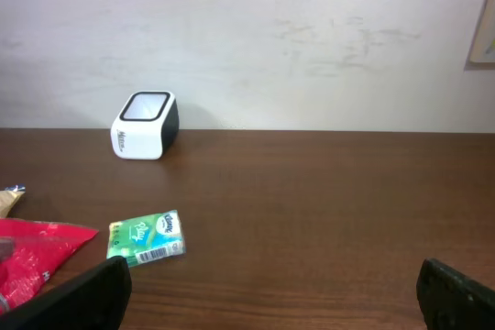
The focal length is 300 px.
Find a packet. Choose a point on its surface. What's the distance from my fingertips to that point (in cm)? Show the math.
Where the fingertips would meet: pixel (271, 273), depth: about 9.5 cm
Packet: pixel (145, 241), depth: about 31.1 cm
Ahead = object depth - fingertip depth = 31.1 - 9.5 = 21.6 cm
Right of the fingertips: about -13.3 cm
Down from the fingertips: about 4.7 cm
Total distance = sqrt(ahead^2 + right^2 + down^2) = sqrt(21.6^2 + (-13.3)^2 + 4.7^2) = 25.8 cm
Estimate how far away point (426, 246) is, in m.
0.34
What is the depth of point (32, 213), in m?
0.39
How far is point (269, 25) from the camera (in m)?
0.54
